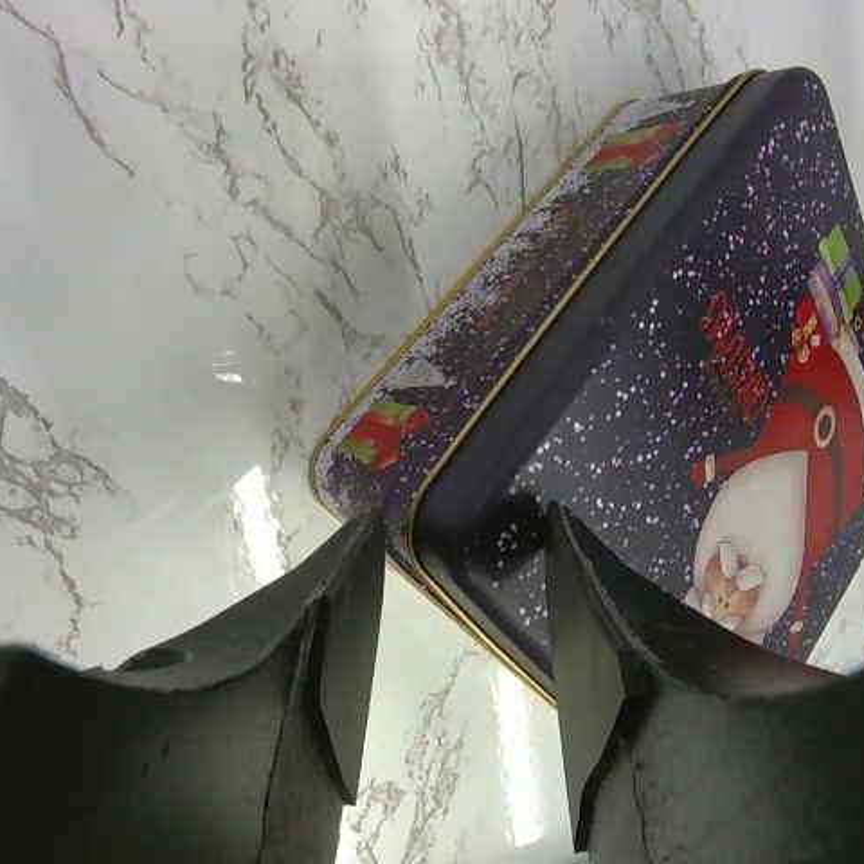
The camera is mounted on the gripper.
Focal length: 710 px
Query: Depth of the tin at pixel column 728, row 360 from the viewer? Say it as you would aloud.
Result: One hundred eighty-one millimetres
